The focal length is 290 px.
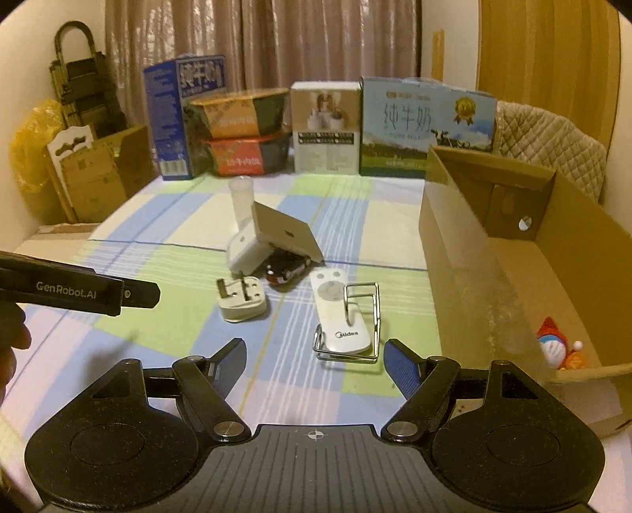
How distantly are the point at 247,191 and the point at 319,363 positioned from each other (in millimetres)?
251

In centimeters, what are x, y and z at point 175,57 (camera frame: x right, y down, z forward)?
(-80.4, -124.0, 121.1)

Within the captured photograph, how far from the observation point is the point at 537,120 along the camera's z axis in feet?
1.648

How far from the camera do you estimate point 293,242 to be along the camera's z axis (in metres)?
0.345

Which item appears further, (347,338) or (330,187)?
(330,187)

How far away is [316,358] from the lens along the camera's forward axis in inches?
10.16

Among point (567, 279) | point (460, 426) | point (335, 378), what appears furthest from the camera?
point (567, 279)

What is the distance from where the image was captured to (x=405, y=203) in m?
0.482

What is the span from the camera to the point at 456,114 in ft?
1.519

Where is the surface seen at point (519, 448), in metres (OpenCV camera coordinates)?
(0.043, 0.037, 0.043)

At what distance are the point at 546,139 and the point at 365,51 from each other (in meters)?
1.001

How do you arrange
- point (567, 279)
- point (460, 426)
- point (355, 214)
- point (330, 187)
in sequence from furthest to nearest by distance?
point (330, 187) > point (355, 214) > point (567, 279) > point (460, 426)

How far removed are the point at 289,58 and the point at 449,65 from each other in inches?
34.14

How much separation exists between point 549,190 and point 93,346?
25.07 inches

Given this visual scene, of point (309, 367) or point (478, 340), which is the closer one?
point (478, 340)

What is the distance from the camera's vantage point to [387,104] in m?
0.473

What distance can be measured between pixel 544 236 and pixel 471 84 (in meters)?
0.481

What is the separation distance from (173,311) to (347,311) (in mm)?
191

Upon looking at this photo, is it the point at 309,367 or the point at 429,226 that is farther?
the point at 429,226

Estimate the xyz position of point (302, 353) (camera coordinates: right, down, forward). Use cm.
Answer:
(-1.2, 7.3, 26.2)

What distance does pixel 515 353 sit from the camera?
0.117 meters

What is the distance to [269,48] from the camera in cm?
116.2

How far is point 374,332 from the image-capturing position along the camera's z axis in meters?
0.271
